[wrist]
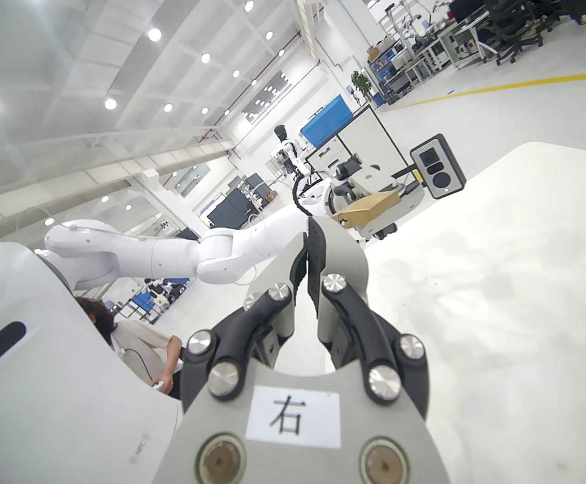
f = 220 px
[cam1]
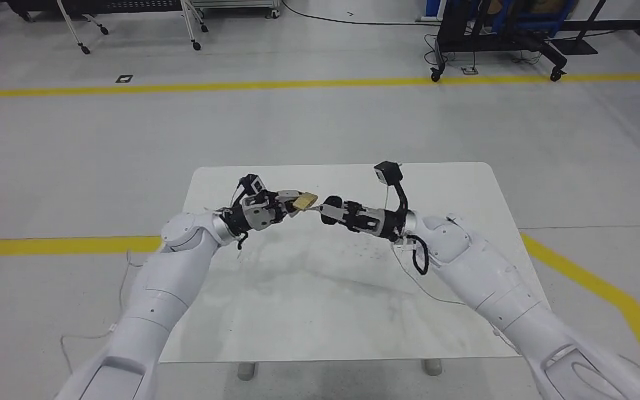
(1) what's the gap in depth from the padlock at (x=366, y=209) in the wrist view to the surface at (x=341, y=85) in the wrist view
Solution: ~5.49m
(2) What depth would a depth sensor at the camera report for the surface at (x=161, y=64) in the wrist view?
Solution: ~3.45m
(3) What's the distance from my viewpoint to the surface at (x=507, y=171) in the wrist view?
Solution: ~0.43m
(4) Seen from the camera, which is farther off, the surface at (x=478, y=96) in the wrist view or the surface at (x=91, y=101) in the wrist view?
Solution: The surface at (x=91, y=101) in the wrist view
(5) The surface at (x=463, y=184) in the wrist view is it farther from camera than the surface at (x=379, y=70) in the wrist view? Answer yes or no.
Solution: No
